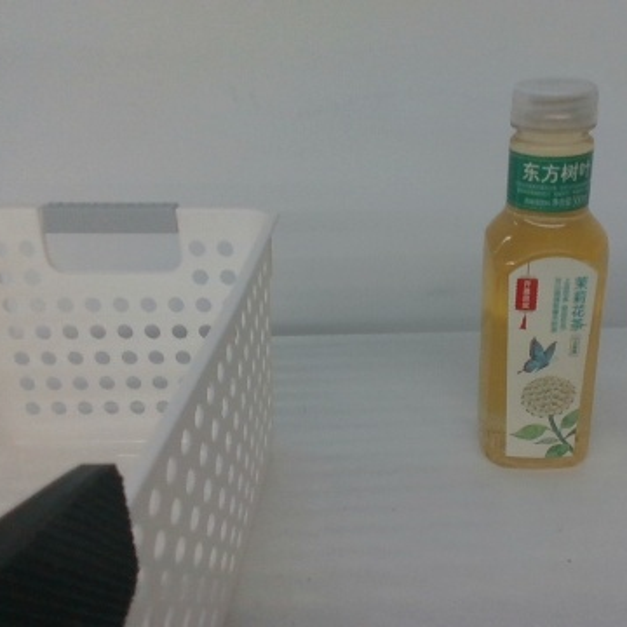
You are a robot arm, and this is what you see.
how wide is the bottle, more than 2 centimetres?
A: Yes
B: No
A
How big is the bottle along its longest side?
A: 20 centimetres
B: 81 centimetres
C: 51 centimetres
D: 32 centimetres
A
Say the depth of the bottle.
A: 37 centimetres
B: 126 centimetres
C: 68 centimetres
A
